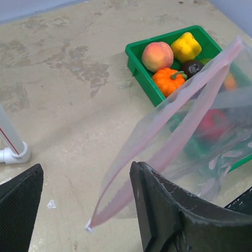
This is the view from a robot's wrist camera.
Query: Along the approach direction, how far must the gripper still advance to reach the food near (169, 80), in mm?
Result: ~359mm
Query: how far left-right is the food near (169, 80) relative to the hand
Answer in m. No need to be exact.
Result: Right 0.17m
